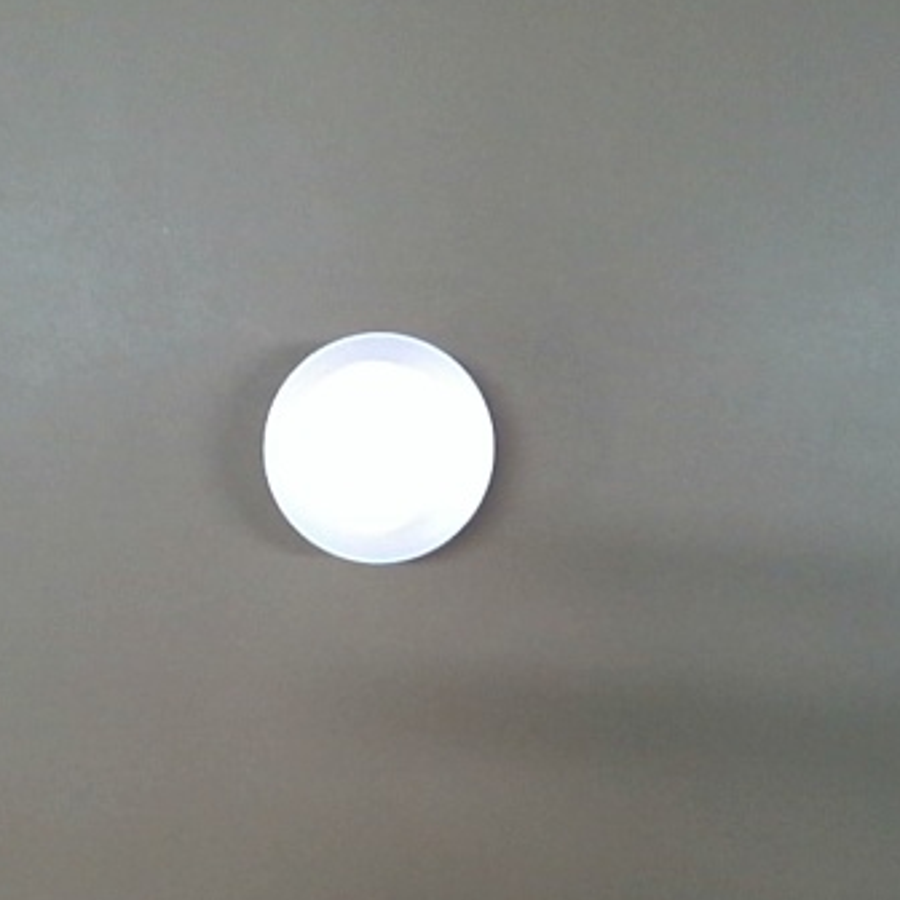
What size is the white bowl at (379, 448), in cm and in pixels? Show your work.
True size ≈ 12.4 cm
Edge pixels: (263, 448), (494, 448)
Size in the image = 494 − 263 = 231 px
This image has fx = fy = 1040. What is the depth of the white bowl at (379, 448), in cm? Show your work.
Distance = focal length × true size ÷ size in the image = 1040 × 12.4 ÷ 231 = 55.8 cm
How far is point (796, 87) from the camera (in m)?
0.547
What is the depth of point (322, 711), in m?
0.608
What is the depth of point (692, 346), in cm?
57.0
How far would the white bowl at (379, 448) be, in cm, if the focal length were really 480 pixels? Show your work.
Distance = focal length × true size ÷ size in the image = 480 × 12.4 ÷ 231 = 25.8 cm
